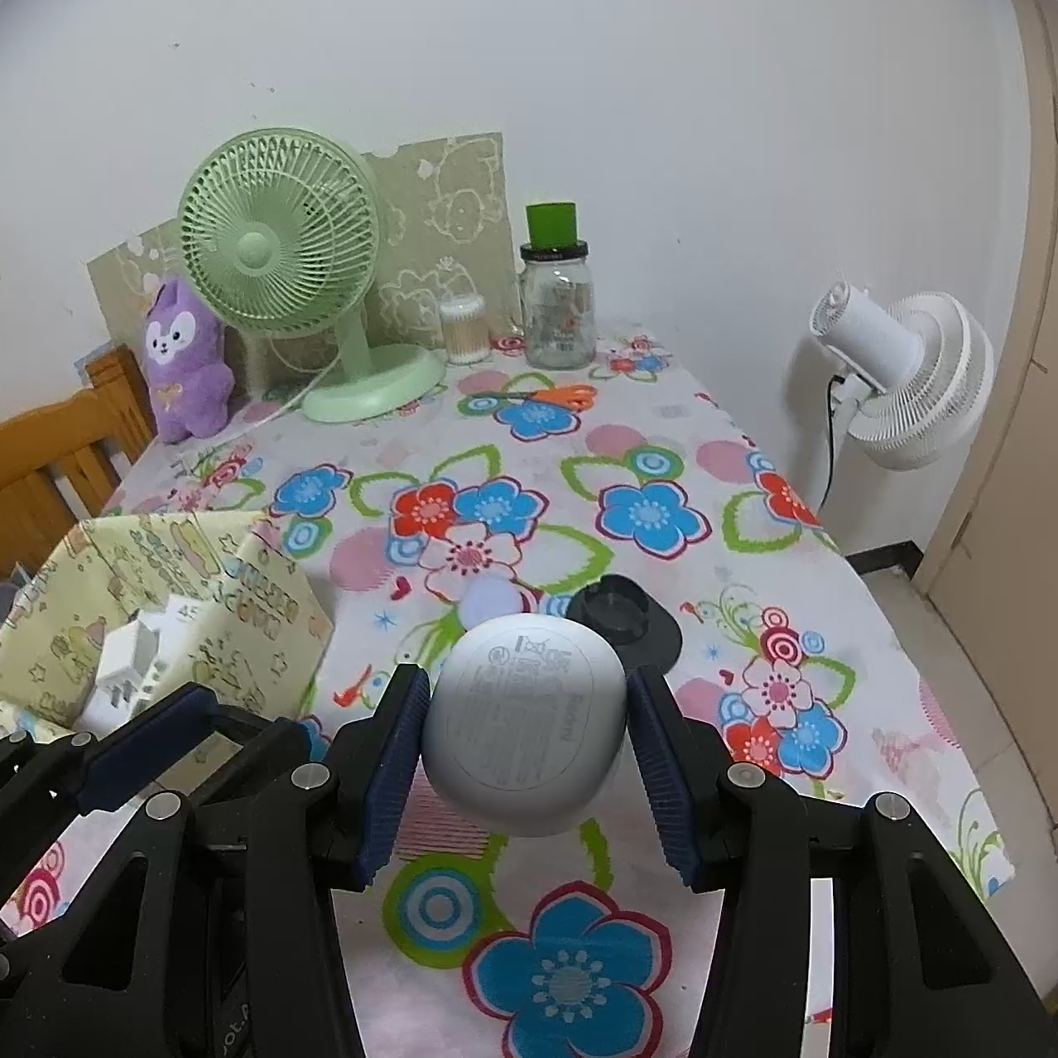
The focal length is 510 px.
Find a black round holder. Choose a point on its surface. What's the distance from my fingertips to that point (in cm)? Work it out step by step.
Where the fingertips would meet: pixel (531, 689), depth ≈ 12.9 cm
Black round holder: pixel (612, 608), depth ≈ 27.2 cm
Ahead = object depth - fingertip depth = 27.2 - 12.9 = 14.3 cm
Right of the fingertips ≈ 4.5 cm
Down from the fingertips ≈ -0.4 cm
Straight-line distance = √(ahead² + right² + down²) = √(14.3² + 4.5² + (-0.4)²) = 15.0 cm
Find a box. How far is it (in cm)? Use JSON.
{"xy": [262, 626], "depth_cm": 22.8}
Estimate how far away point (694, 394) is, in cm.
48.3
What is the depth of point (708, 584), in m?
0.30
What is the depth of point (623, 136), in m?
0.47
